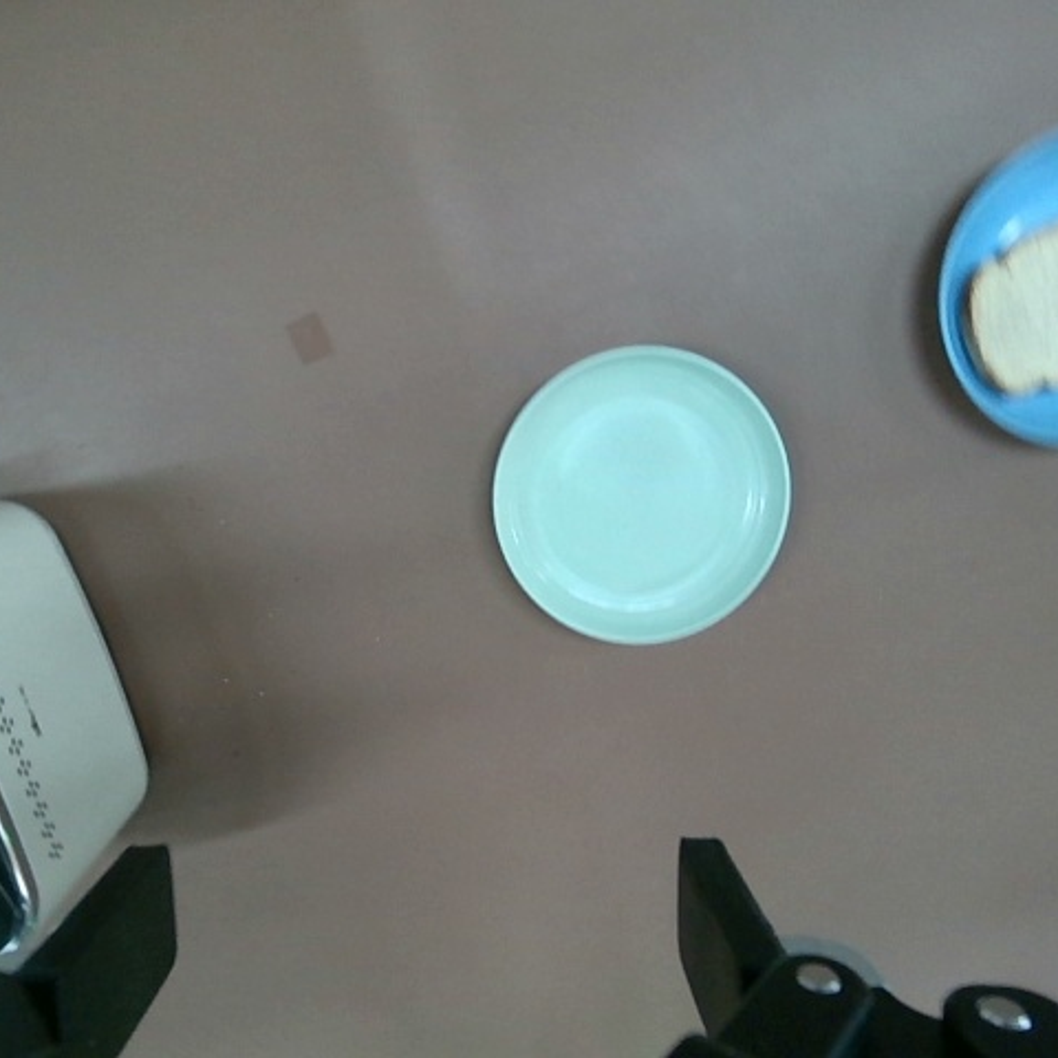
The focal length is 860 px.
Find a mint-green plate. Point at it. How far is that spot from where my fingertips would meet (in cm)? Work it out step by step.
Where the fingertips would meet: at (431, 861), depth ≈ 16.4 cm
Mint-green plate: at (642, 483), depth ≈ 58.5 cm
Forward = object depth − fingertip depth = 58.5 − 16.4 = 42.1 cm
Right of the fingertips ≈ 11.8 cm
Down from the fingertips ≈ -9.9 cm
Distance = √(forward² + right² + down²) = √(42.1² + 11.8² + (-9.9)²) = 44.8 cm
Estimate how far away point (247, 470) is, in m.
0.591
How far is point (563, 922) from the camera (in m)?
0.657
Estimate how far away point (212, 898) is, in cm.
65.5
